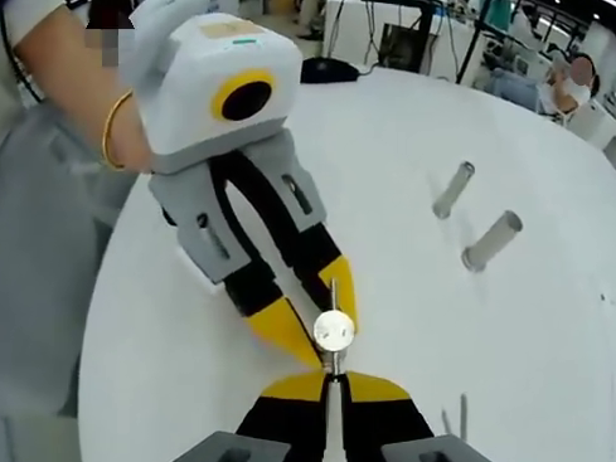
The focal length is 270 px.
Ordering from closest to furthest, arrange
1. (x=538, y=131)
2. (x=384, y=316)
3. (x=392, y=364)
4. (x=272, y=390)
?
(x=272, y=390), (x=392, y=364), (x=384, y=316), (x=538, y=131)

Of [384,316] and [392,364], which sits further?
[384,316]

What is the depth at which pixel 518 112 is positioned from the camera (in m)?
0.42

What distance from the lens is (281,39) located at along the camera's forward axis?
0.09 meters

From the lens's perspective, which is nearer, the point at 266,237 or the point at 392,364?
the point at 392,364

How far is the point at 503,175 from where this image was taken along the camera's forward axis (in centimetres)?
28.0

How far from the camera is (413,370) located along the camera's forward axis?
0.16 m

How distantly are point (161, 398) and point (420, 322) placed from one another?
0.20m

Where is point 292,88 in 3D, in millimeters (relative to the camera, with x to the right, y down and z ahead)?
(-8, -67, 112)

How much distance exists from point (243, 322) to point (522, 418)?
24.4cm

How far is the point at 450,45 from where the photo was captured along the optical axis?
1.38 meters

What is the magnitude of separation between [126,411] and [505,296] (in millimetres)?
334

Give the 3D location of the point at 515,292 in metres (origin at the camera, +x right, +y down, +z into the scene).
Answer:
(0.193, 0.053, 0.188)

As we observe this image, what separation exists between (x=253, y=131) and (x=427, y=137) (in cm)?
26.6

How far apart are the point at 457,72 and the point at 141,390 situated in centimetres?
224.9

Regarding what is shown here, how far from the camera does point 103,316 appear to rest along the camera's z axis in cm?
17.3

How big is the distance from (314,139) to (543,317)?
1.026 ft

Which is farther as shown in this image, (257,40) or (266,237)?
(266,237)

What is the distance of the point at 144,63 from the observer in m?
0.08

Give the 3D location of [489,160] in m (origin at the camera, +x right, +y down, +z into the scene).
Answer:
(0.244, -0.103, 0.295)

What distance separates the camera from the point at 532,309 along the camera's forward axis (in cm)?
17.8

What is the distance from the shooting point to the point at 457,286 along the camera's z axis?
194 millimetres

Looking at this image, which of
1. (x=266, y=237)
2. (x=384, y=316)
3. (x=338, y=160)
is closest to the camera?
(x=384, y=316)
